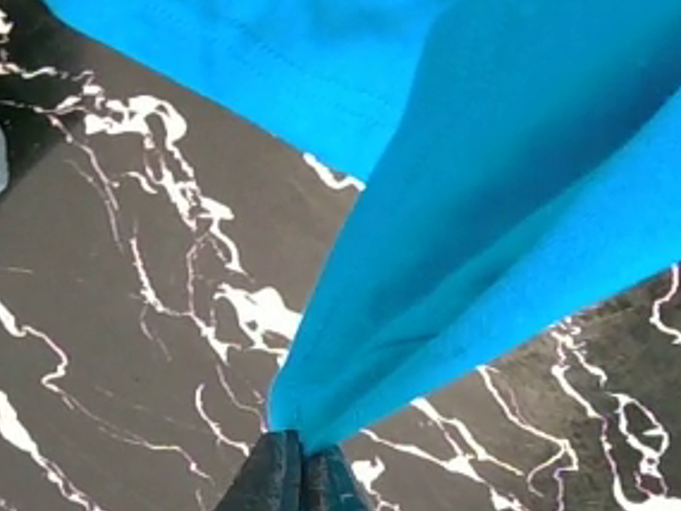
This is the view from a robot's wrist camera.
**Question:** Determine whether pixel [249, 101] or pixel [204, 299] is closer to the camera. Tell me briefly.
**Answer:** Measured from the camera, the closer of pixel [249, 101] and pixel [204, 299] is pixel [249, 101].

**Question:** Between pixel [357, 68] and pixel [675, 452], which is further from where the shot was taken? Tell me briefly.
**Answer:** Checking pixel [675, 452] against pixel [357, 68], the farther from the camera turns out to be pixel [675, 452].

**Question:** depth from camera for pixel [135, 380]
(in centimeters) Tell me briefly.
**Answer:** The range from the camera to pixel [135, 380] is 32.4cm.

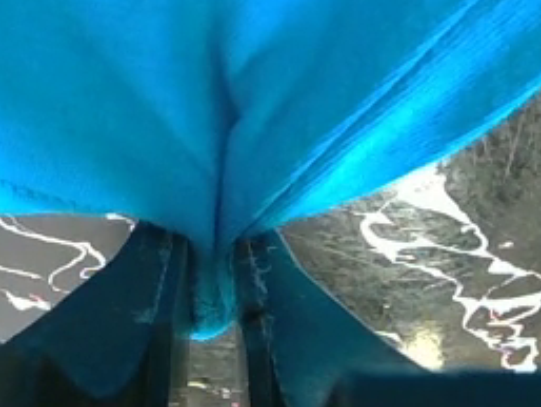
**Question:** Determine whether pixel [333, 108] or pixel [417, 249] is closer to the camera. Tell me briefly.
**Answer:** Measured from the camera, the closer of pixel [333, 108] and pixel [417, 249] is pixel [333, 108].

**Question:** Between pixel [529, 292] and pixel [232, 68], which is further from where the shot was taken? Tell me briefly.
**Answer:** Checking pixel [232, 68] against pixel [529, 292], the farther from the camera turns out to be pixel [529, 292].

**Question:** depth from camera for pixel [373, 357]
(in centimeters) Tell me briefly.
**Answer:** The range from the camera to pixel [373, 357] is 8.1cm.

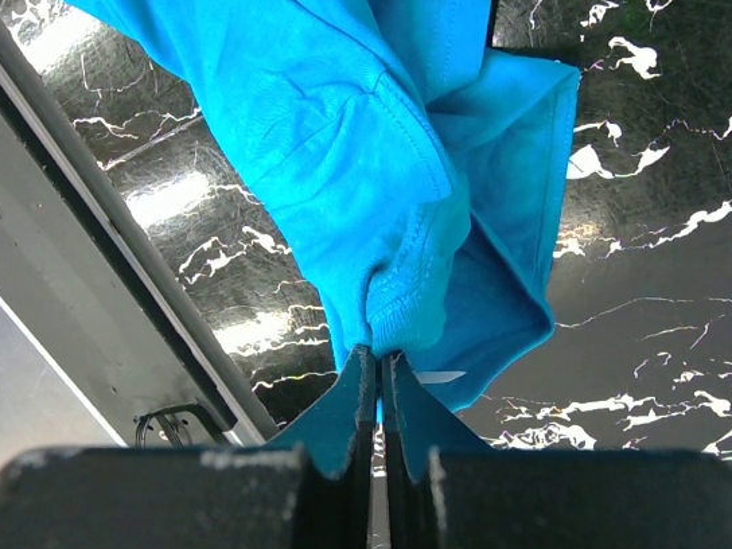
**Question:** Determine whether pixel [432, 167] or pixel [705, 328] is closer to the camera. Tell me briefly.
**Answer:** Measured from the camera, the closer of pixel [432, 167] and pixel [705, 328] is pixel [432, 167].

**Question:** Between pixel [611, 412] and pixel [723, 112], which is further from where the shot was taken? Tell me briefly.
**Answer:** Checking pixel [723, 112] against pixel [611, 412], the farther from the camera turns out to be pixel [611, 412].

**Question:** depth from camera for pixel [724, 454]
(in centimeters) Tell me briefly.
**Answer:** The range from the camera to pixel [724, 454] is 29.2cm.

